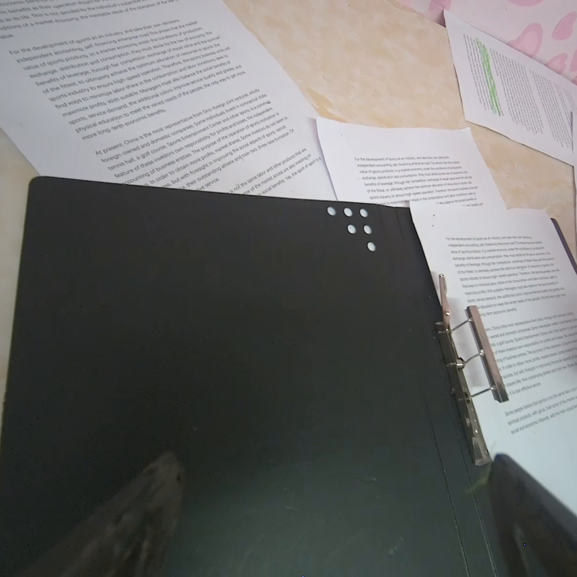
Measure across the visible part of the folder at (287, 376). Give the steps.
True size ≈ 26.7 cm
Edge pixels: (7, 376), (460, 376)
Apparent size = 460 - 7 = 453 px
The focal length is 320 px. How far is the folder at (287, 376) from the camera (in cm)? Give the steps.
Distance from the camera = focal length × true size / apparent size = 320 × 26.7 / 453 = 18.9 cm
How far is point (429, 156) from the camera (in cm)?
33.8
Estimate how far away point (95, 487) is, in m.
0.15
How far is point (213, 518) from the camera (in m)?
0.16
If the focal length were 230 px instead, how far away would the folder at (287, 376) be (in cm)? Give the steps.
Distance from the camera = focal length × true size / apparent size = 230 × 26.7 / 453 = 13.6 cm
